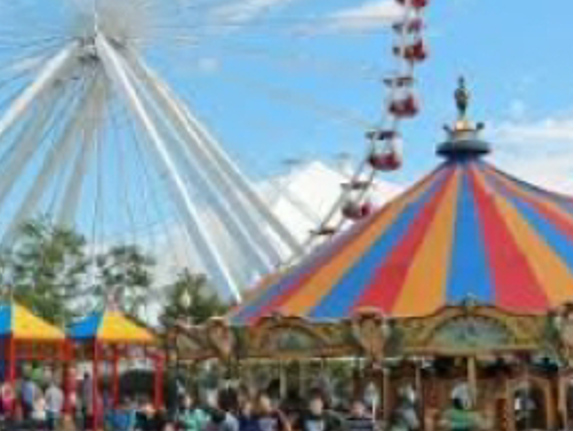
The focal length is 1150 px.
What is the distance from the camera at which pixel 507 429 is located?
15.8 meters

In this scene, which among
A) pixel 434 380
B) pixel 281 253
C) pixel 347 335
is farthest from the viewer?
pixel 281 253

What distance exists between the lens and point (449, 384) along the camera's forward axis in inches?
704

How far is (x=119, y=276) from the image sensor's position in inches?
2061

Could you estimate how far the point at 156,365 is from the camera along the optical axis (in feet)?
88.1

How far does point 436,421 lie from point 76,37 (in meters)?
14.5

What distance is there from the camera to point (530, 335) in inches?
577

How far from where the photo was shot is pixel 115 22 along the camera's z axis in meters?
26.3

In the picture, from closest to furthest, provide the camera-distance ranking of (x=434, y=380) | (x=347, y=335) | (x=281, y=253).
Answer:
(x=347, y=335)
(x=434, y=380)
(x=281, y=253)

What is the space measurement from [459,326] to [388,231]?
387 cm

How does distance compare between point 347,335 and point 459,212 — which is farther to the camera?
point 459,212

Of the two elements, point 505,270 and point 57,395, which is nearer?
point 505,270

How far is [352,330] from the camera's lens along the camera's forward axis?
1521cm

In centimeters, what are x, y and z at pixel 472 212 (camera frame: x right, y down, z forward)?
(297, -5, 1826)

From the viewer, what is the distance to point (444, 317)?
14.9m

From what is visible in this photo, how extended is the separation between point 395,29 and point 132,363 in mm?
11457

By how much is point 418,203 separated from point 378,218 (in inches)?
30.7

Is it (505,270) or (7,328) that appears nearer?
(505,270)

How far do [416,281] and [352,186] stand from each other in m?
11.1

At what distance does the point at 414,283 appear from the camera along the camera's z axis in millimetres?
16644

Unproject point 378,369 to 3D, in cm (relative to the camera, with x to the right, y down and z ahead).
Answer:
(132, 222, 1634)

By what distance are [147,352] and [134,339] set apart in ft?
8.46

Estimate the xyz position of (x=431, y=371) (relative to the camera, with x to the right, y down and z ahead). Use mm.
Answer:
(2373, 2546, 18497)
